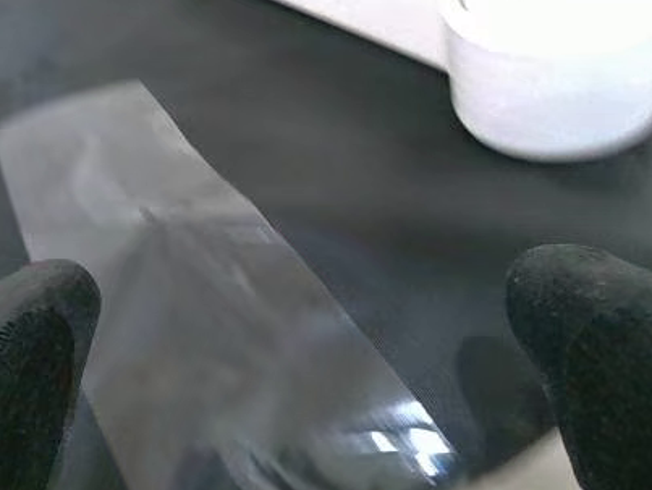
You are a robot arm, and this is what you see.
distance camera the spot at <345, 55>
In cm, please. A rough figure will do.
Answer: 22
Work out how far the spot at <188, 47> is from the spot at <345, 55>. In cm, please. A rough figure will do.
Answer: 7
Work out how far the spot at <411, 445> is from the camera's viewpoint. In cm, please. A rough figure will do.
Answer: 12
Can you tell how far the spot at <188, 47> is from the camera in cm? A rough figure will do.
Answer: 25
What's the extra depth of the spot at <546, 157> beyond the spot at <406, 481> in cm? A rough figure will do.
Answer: 5
